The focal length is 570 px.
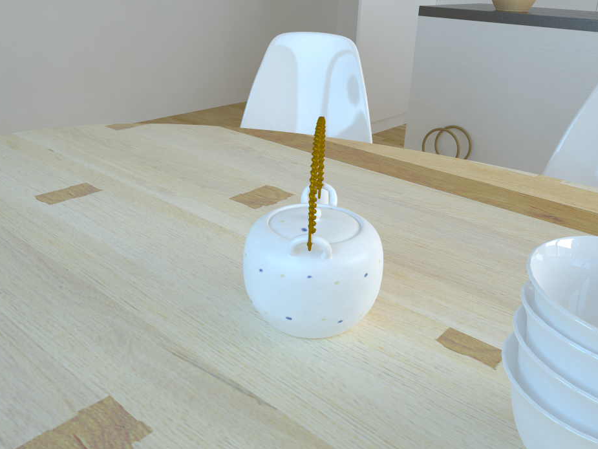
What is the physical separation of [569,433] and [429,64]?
2200mm

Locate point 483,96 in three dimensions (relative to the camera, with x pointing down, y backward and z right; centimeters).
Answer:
(-51, -228, 74)

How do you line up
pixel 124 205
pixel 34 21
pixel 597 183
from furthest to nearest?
1. pixel 34 21
2. pixel 597 183
3. pixel 124 205

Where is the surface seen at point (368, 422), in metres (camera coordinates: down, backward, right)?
(0.16, -0.48, 0.06)

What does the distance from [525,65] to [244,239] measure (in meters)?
1.75

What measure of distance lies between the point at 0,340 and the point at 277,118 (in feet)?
4.16

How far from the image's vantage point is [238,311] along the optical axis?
0.63m

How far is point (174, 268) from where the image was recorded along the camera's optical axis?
709 mm

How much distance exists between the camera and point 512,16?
211 centimetres

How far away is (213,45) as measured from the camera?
4405 mm

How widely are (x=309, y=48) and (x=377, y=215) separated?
3.15 feet

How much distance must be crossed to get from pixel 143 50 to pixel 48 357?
376 centimetres

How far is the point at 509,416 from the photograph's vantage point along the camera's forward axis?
50 centimetres

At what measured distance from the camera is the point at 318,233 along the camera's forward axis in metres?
0.56

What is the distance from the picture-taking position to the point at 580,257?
1.48 ft

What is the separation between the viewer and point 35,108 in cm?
351

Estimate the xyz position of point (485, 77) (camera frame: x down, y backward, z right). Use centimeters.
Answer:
(-59, -225, 74)

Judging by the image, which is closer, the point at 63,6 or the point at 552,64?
the point at 552,64

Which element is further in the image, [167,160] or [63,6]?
[63,6]

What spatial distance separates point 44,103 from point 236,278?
10.9ft

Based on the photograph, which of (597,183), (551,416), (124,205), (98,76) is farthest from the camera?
(98,76)

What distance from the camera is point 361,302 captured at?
1.84ft
